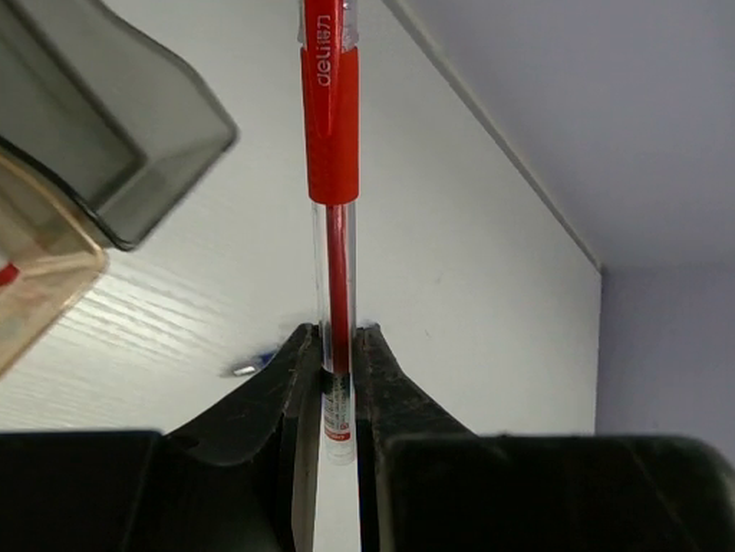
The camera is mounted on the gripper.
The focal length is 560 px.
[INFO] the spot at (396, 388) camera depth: 9.9 centimeters.
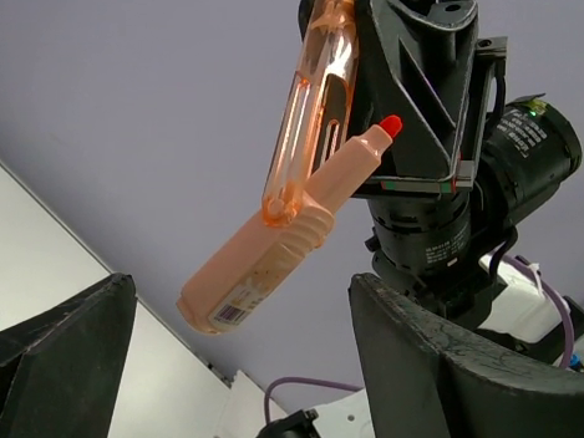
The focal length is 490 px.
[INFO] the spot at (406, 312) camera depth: 10.8 centimeters.
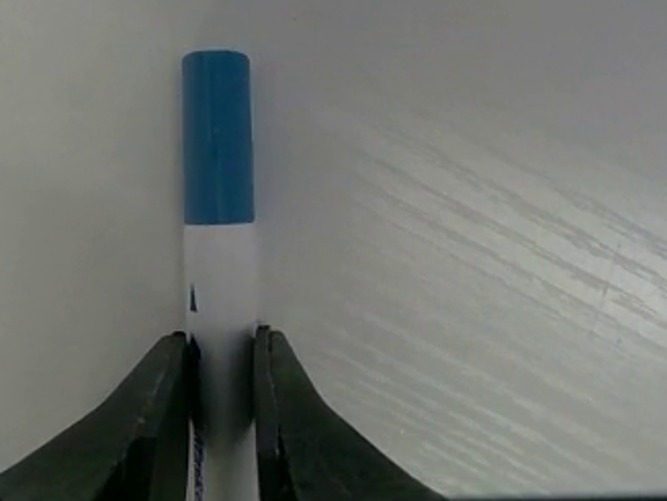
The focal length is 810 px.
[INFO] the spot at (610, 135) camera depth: 15.2 centimeters.
